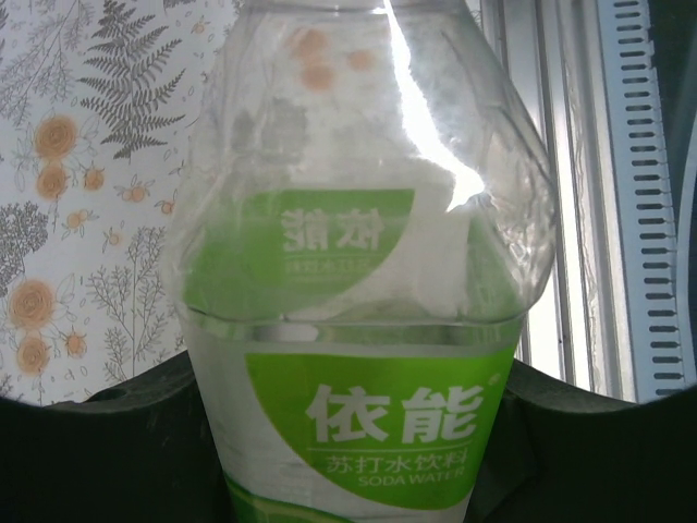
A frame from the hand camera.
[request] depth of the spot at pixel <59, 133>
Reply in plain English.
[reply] 37.4 centimetres from the camera.
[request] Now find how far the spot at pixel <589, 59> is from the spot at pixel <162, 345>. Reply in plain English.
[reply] I get 40.6 centimetres.
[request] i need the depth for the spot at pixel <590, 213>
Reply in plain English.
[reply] The camera is 31.7 centimetres from the spot at pixel <590, 213>.
